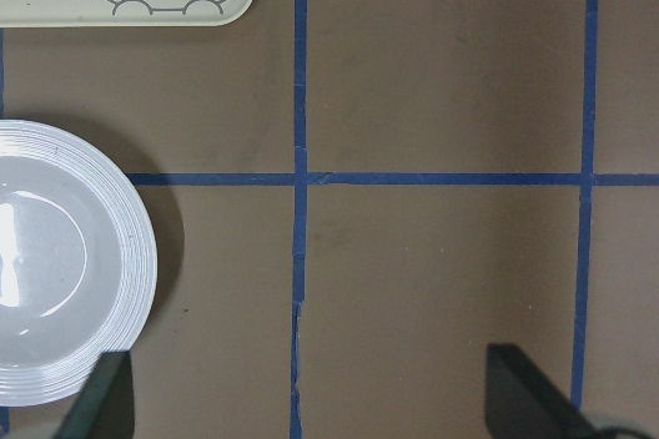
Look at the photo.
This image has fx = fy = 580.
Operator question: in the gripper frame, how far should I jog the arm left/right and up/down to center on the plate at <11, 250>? 215 mm left, 56 mm down.
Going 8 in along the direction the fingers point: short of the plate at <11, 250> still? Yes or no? Yes.
